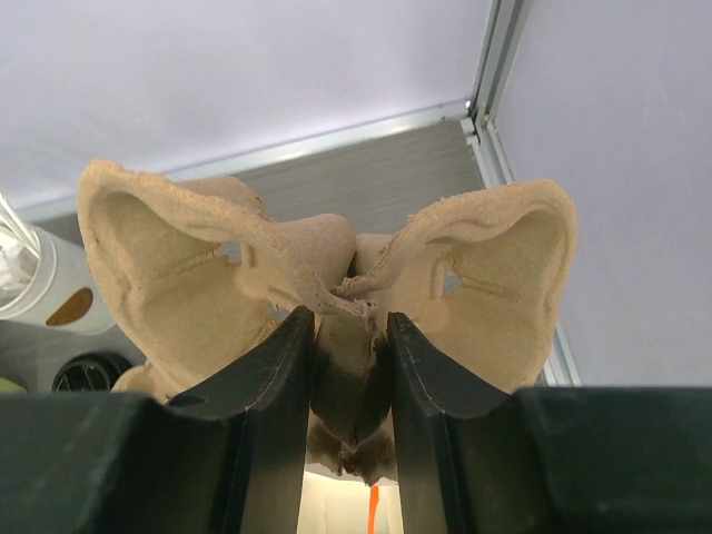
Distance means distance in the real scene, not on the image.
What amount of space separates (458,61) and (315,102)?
19.1 centimetres

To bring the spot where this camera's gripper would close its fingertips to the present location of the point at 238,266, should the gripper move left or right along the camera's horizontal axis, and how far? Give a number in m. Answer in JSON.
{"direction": "left", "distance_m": 0.045}

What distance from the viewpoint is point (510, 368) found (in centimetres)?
17.1

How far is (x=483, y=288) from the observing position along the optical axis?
6.91 inches

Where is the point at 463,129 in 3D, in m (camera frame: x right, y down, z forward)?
(0.149, -0.193, 0.611)

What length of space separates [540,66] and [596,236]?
0.182 meters

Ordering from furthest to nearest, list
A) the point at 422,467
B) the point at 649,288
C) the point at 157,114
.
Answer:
the point at 157,114
the point at 649,288
the point at 422,467

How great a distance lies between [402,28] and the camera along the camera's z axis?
48.4 centimetres

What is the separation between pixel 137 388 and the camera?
0.506 metres

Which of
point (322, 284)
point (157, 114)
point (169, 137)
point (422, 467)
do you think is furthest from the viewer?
point (169, 137)

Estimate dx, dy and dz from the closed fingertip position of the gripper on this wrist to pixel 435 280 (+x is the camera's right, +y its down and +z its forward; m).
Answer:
(0.035, -0.012, 0.030)

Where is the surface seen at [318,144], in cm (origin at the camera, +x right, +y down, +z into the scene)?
(-5.6, -17.5, 62.4)

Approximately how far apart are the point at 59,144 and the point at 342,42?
0.378 m

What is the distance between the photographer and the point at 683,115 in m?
0.268

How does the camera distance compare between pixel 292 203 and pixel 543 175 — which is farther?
pixel 292 203

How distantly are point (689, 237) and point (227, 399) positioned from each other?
12.92 inches

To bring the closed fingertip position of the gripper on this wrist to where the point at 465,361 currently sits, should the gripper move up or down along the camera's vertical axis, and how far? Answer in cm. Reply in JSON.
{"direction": "down", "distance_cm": 2.0}

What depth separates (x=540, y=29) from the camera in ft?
1.381

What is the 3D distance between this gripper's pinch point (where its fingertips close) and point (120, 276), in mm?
82

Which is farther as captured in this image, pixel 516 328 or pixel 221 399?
pixel 516 328

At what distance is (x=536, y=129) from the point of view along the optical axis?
1.578ft

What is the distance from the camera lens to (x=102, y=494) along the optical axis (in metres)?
0.031

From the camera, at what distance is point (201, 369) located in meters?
0.169

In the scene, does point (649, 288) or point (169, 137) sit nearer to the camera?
point (649, 288)

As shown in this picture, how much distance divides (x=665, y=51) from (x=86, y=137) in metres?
0.602

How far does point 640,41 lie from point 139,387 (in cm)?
57.6

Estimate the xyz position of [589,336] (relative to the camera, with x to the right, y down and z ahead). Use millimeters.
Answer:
(251, 76, 469)
